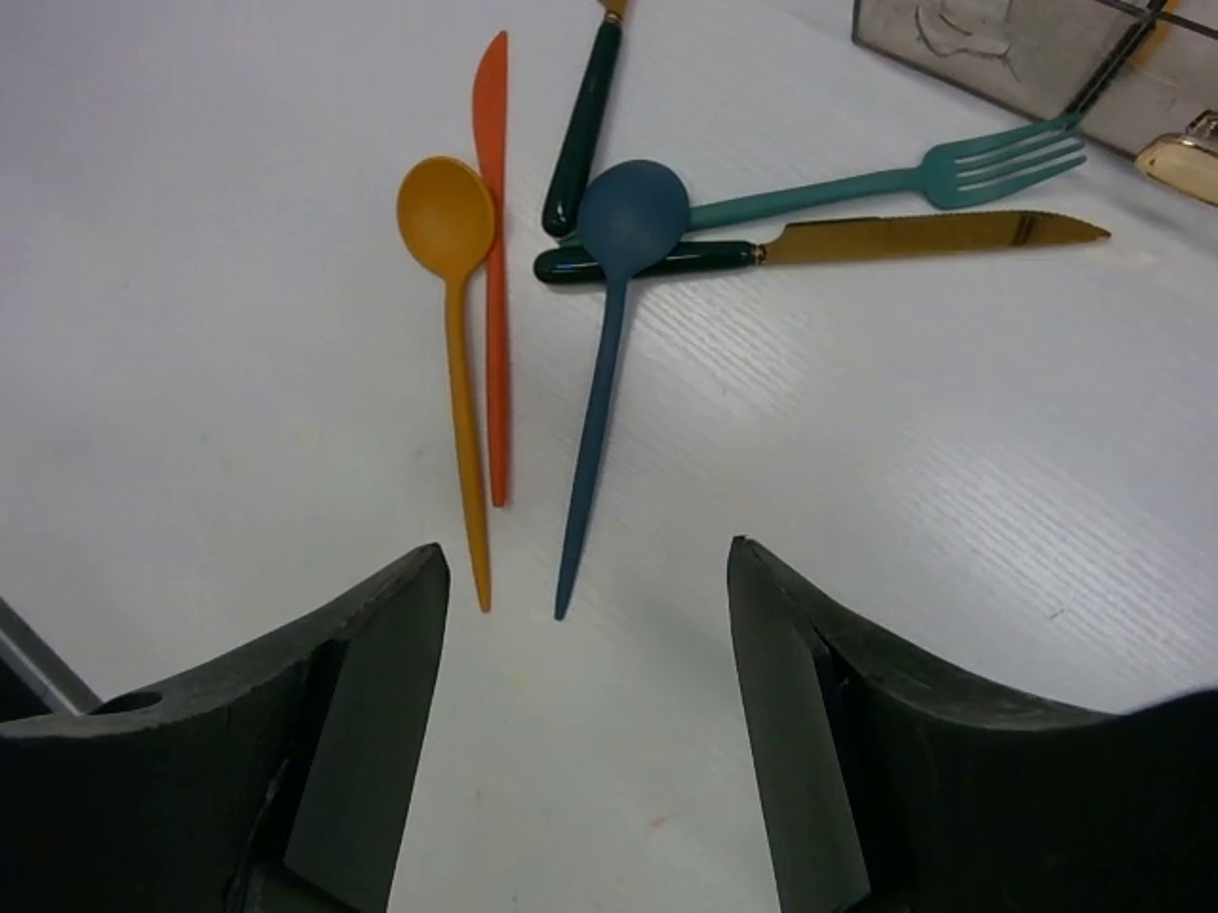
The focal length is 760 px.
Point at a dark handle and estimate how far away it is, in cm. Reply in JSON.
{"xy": [573, 170], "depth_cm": 27.6}
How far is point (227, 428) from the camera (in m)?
0.322
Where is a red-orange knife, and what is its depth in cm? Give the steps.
Location: (491, 71)
Edge pixels: (490, 44), (495, 505)
Size in the image = √((495 - 490)² + (505 - 44)²) = 461 px
Physical size ≈ 18.0 cm
Depth = focal length · physical size / size in the image = 760 · 18.0 / 461 = 29.7 cm
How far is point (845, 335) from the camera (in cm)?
26.1
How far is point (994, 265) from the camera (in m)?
0.250
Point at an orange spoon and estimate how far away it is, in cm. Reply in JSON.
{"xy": [446, 208], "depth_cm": 29.0}
